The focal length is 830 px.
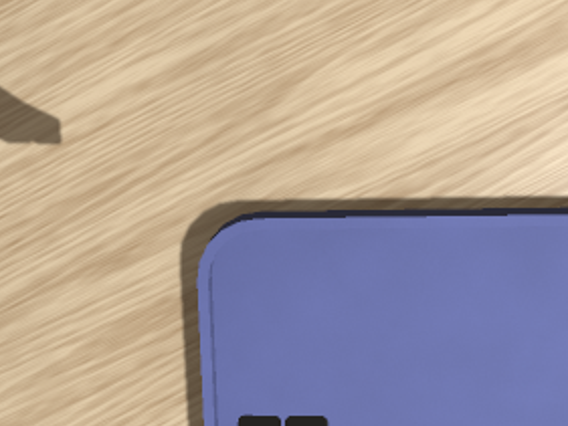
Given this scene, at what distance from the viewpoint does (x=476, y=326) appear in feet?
0.950

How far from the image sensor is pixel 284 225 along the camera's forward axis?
0.276 meters

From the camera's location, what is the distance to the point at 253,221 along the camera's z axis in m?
0.276

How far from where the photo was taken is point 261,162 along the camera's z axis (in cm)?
28.4

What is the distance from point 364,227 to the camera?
27.5cm
